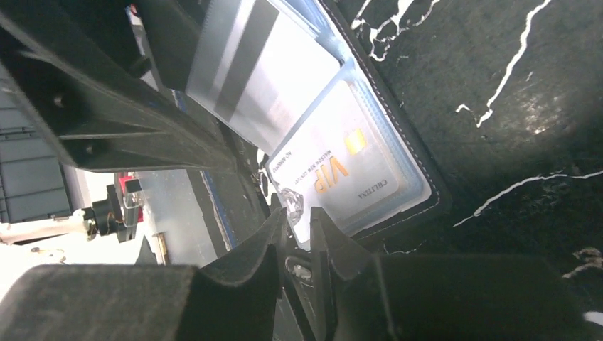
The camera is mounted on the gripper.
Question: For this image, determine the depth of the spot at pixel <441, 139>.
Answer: 11.4 centimetres

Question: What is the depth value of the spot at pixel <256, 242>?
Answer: 10.2 centimetres

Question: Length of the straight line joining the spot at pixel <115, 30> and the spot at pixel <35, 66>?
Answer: 5.5 centimetres

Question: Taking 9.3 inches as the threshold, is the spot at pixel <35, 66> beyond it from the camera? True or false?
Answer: False

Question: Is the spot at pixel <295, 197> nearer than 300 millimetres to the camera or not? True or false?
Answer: True

